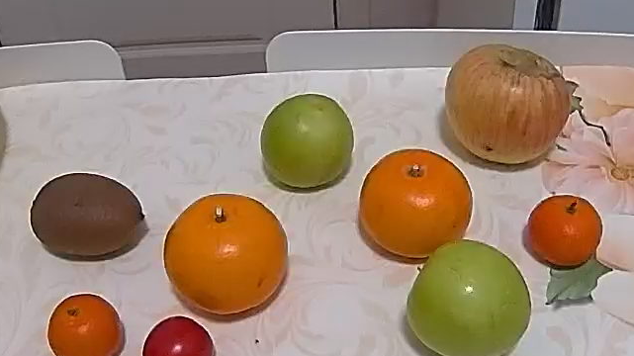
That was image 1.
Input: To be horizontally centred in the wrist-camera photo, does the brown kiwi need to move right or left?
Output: Right.
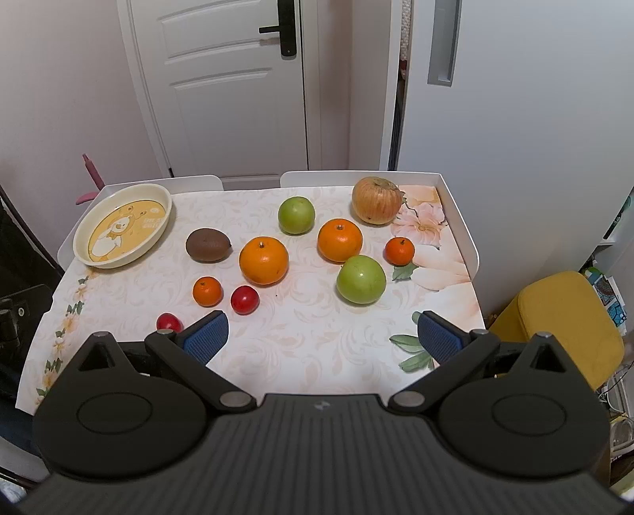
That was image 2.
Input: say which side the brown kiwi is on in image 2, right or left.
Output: Left.
